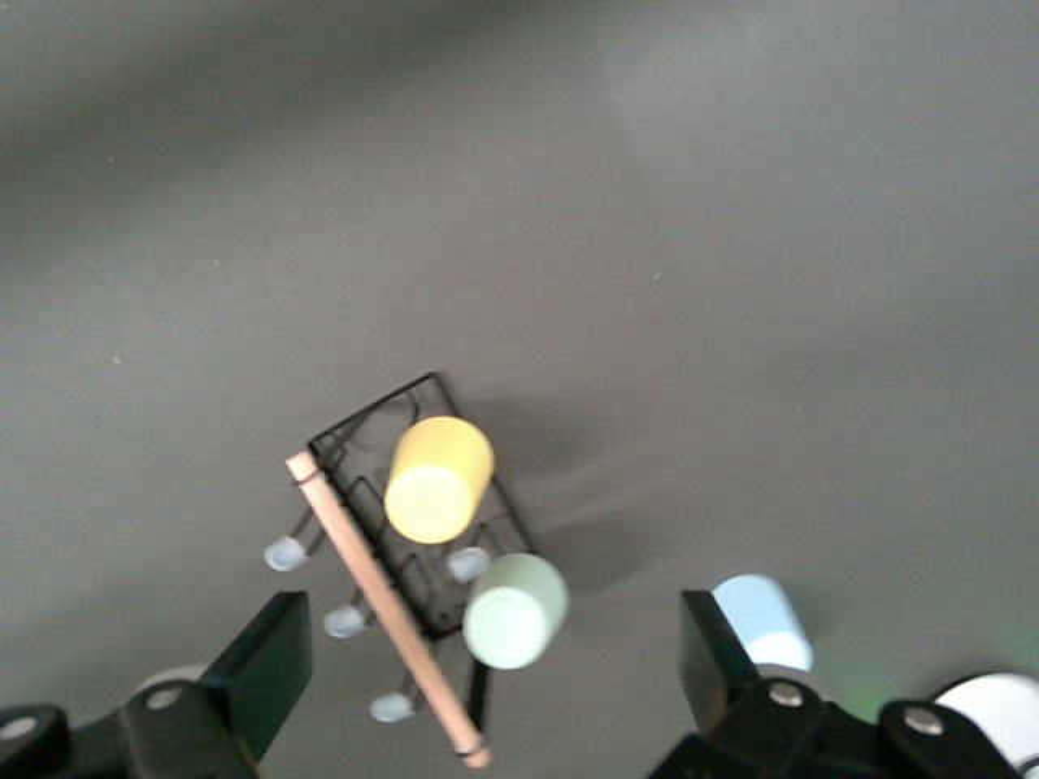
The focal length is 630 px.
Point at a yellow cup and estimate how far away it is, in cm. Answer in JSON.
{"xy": [442, 469], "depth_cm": 41.4}
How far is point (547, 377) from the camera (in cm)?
55.1
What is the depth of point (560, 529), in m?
0.583
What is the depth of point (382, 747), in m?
0.633
